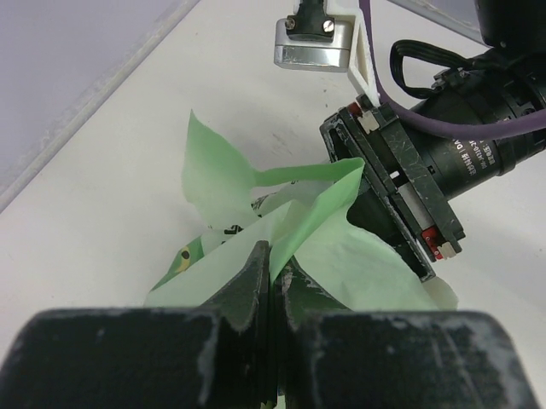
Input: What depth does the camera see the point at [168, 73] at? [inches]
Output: I'd estimate 18.1 in.
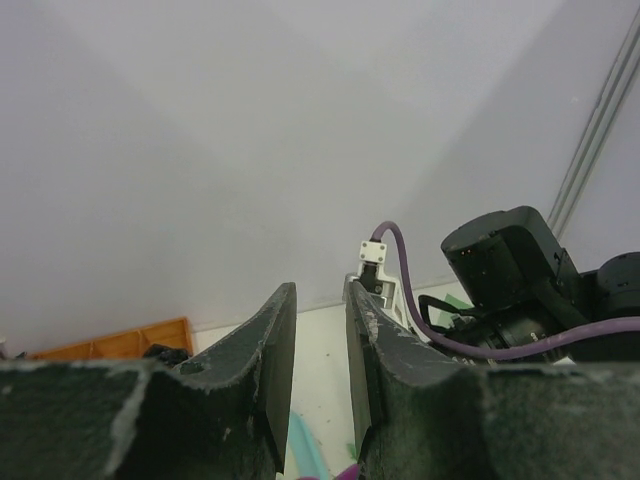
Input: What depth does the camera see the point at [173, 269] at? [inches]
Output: I'd estimate 28.1 in.
